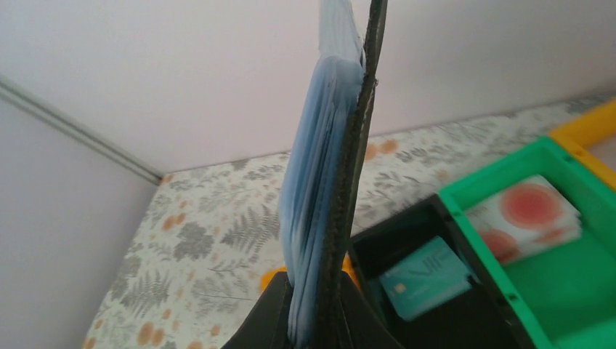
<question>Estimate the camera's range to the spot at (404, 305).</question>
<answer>35.6 centimetres</answer>
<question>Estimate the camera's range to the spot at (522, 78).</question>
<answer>38.5 centimetres</answer>
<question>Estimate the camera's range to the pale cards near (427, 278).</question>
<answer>35.9 centimetres</answer>
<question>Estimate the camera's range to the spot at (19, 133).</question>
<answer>64.3 centimetres</answer>
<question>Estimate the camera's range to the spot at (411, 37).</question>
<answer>36.8 centimetres</answer>
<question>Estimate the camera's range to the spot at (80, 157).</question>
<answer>73.3 centimetres</answer>
